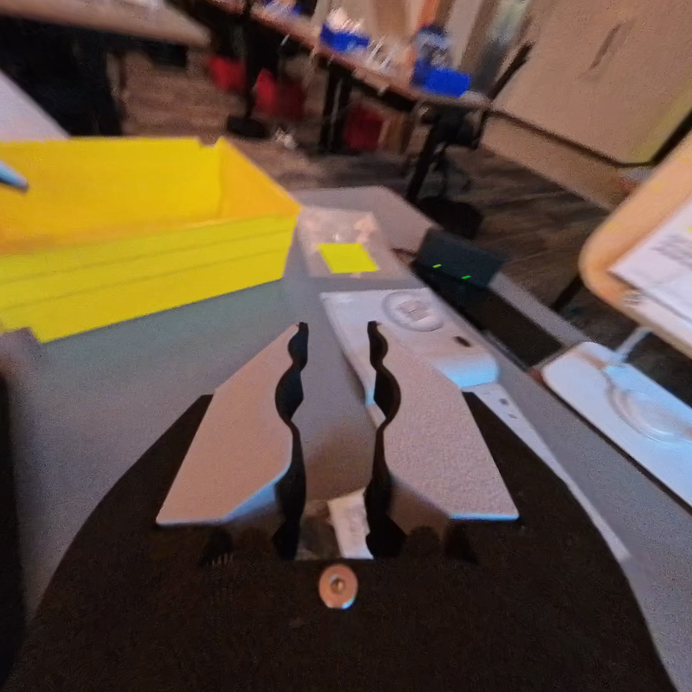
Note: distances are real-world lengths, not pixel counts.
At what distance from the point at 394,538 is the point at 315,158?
3.135 metres

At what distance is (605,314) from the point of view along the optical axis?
81.63 inches

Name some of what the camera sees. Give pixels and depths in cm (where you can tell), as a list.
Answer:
- bin (128, 234)
- white slip (350, 524): 21.3 cm

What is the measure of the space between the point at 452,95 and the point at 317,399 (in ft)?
7.778

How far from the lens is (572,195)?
3.810 m

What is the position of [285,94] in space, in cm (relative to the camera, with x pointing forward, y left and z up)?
(328.9, 58.9, 244.6)

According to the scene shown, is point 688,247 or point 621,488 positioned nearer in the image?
point 688,247

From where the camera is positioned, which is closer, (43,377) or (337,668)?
(337,668)

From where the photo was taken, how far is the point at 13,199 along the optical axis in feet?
1.233

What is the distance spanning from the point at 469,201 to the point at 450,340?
2986 millimetres

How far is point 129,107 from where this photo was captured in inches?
108.30

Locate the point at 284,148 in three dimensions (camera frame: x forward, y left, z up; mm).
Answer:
(2852, 520, 1671)

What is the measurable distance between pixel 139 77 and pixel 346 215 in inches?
163.60

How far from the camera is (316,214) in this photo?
0.612m

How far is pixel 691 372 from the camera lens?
5.975ft

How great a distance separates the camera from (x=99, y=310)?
32.3cm

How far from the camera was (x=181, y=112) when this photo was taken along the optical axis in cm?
291.3

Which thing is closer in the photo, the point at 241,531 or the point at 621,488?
the point at 241,531
